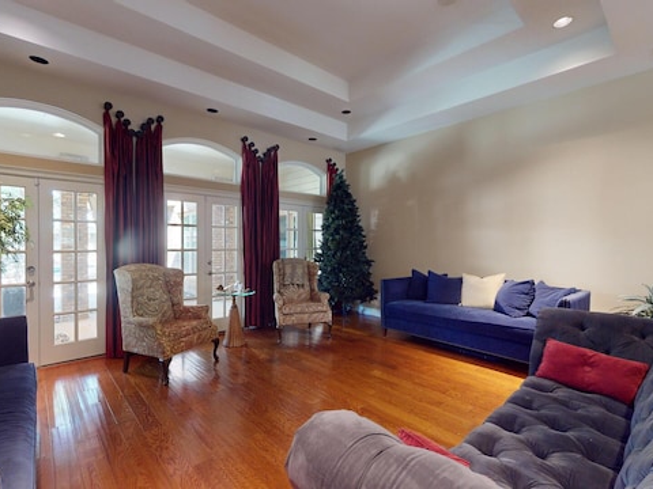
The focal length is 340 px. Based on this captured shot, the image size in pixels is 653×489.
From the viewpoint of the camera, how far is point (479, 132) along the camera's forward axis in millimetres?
4807

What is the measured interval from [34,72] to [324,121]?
358 centimetres

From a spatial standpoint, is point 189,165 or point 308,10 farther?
point 189,165

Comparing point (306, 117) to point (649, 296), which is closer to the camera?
point (649, 296)

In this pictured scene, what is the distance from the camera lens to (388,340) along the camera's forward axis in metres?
4.67

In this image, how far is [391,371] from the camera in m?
3.52

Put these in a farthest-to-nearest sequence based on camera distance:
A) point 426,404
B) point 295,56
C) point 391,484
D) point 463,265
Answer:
point 463,265 > point 295,56 > point 426,404 > point 391,484

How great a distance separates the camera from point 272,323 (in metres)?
5.36

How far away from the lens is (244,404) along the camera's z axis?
279 cm

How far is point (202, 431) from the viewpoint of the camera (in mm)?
2387

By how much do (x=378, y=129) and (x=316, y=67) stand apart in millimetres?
1471

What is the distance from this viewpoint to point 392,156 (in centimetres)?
589

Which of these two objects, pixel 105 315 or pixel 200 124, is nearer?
pixel 105 315

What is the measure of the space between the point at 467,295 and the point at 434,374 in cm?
137

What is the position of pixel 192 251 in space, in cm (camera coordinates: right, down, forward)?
(-183, 10, 461)

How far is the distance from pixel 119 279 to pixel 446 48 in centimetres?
431

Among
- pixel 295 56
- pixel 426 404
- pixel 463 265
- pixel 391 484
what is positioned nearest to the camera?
pixel 391 484

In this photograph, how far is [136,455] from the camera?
2103mm

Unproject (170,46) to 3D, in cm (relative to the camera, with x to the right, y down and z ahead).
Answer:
(-159, -202, 344)

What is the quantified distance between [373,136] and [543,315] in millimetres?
4022

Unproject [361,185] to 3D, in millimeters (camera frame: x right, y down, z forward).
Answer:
(648, -1116, 6436)

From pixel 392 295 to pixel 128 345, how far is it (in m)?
3.25

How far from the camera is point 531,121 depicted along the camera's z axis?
4331 mm
